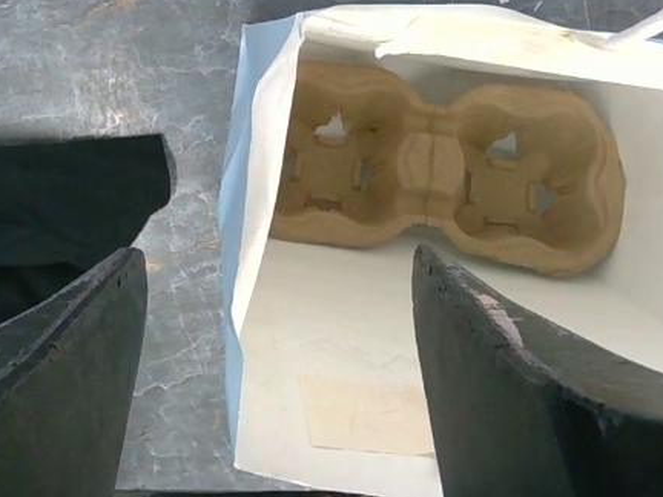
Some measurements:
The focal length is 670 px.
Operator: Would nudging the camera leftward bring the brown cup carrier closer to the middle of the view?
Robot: No.
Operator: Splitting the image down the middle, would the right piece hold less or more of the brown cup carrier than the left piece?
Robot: More.
